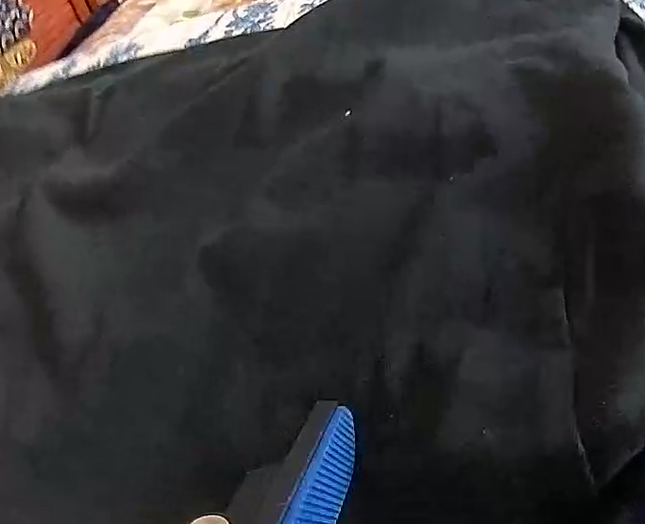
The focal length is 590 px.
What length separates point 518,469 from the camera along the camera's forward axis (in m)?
0.093

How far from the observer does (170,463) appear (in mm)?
130

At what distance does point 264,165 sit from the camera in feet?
0.564

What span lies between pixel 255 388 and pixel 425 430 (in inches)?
1.63

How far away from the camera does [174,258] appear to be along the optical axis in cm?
16.6

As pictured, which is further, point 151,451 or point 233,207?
point 233,207

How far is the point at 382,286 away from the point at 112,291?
86mm

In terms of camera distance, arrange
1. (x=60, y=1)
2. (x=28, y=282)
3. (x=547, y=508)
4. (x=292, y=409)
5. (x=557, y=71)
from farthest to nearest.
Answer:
(x=60, y=1)
(x=28, y=282)
(x=557, y=71)
(x=292, y=409)
(x=547, y=508)

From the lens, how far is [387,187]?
0.472ft

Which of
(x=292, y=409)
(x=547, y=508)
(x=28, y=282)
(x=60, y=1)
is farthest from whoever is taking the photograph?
(x=60, y=1)

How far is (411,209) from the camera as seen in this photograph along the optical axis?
136 millimetres

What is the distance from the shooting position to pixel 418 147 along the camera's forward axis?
147 millimetres

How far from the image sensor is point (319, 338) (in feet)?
0.424

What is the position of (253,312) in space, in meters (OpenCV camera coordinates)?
(-0.017, 0.012, 0.141)

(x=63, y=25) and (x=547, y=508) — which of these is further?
(x=63, y=25)

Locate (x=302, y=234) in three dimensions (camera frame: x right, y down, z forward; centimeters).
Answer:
(-0.5, -0.7, 14.6)

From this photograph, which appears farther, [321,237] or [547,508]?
[321,237]

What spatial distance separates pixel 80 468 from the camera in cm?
13.8

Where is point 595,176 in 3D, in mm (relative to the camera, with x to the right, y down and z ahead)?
(58, -19, 117)

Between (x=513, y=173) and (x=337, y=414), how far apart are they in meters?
0.069

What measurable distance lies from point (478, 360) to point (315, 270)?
0.152ft

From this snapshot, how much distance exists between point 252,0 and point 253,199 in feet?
3.567

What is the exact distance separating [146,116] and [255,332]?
0.126 meters
